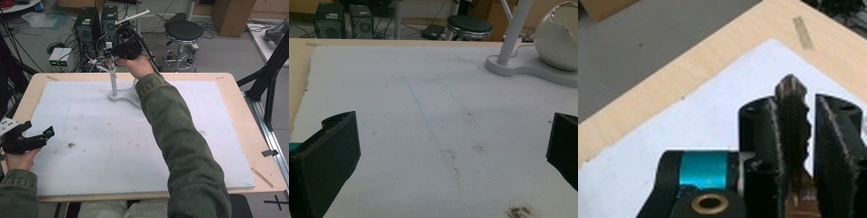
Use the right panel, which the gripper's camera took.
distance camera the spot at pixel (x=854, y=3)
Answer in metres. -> 1.468
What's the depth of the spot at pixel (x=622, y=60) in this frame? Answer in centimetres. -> 170.2
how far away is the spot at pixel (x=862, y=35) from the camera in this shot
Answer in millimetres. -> 1450
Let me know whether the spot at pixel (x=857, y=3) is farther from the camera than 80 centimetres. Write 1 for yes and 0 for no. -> 1
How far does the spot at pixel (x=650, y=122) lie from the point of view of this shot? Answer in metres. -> 0.508
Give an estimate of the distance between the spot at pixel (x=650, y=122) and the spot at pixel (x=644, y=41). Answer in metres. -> 1.291
